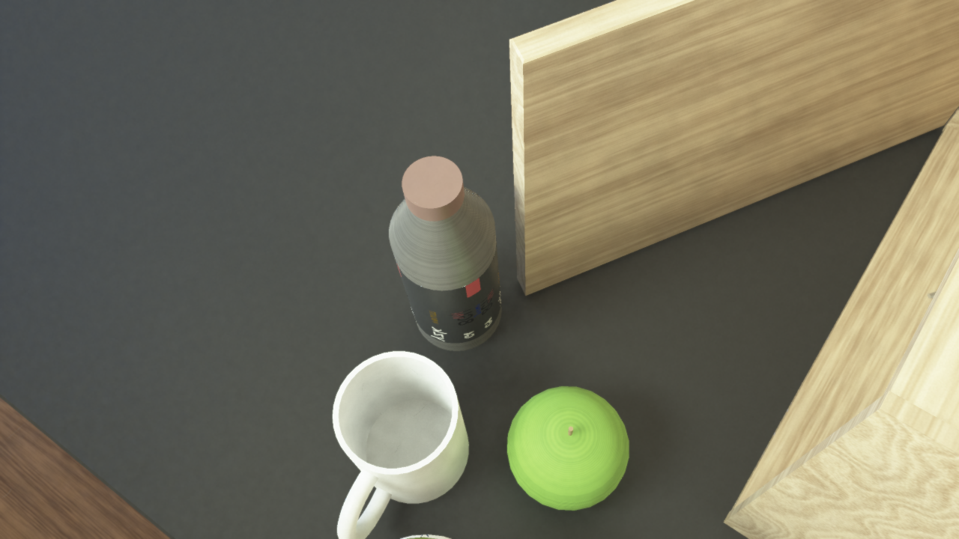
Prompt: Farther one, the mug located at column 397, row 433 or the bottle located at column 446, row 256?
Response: I think the mug.

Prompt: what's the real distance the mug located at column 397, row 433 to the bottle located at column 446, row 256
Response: roughly 14.4 cm

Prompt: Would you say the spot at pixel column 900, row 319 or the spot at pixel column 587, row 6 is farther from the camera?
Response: The spot at pixel column 587, row 6 is more distant.

